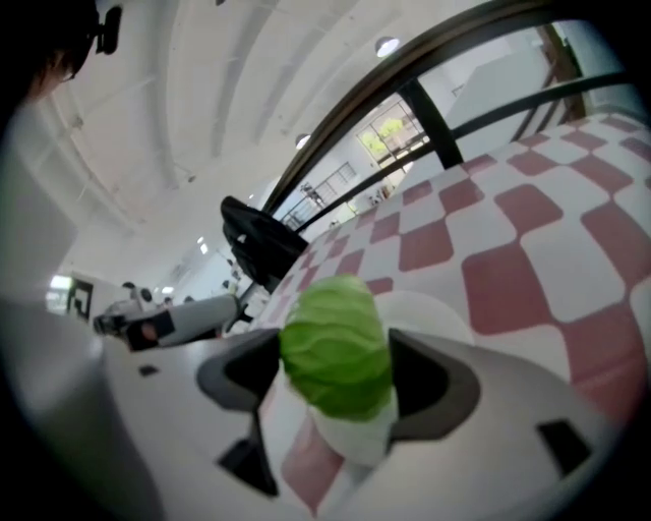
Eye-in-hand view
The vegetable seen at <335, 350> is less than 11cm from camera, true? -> yep
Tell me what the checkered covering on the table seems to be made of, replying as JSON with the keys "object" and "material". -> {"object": "checkered table covering", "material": "fabric"}
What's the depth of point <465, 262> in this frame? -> 12.1cm
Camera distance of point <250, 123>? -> 293.8cm
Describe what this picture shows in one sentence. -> A gripper holds a green, leafy-looking, rounded object over a red-and-white checkered surface in a bright room with a white ceiling, with part of a person's head at the upper left.
